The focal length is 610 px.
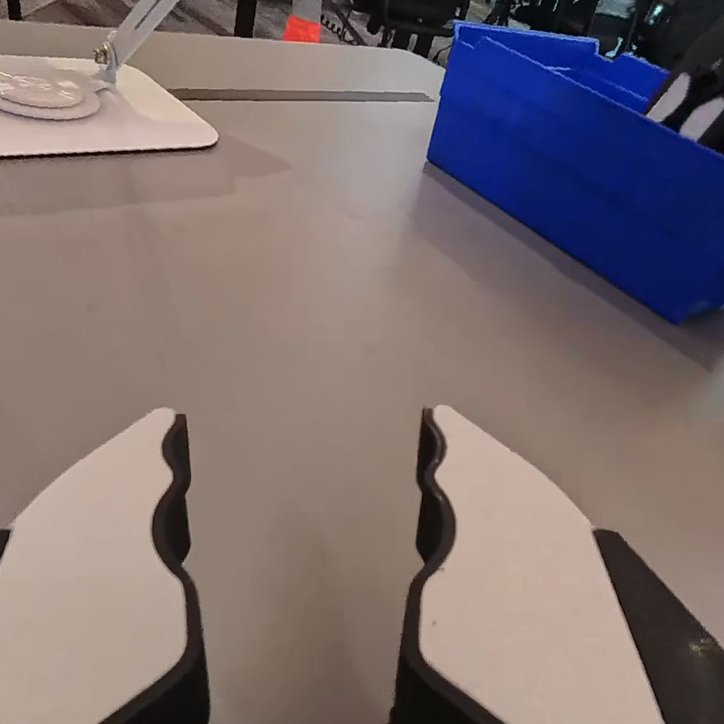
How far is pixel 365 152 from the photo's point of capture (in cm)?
56.7

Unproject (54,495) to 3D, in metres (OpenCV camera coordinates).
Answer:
(-0.050, 0.022, 0.092)

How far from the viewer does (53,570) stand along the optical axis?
77 millimetres

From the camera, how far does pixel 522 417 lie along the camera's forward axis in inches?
12.56

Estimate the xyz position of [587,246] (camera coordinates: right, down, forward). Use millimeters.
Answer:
(166, -81, 491)

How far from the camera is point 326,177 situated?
0.498 meters

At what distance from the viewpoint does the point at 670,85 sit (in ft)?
1.662

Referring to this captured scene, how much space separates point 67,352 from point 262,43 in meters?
0.604

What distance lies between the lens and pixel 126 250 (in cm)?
33.8

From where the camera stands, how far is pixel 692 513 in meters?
0.294

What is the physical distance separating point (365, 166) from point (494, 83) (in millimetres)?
113

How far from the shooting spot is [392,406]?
29.5 cm

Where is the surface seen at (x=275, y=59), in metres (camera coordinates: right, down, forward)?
(-0.099, -0.322, 0.717)

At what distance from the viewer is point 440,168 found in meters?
0.583
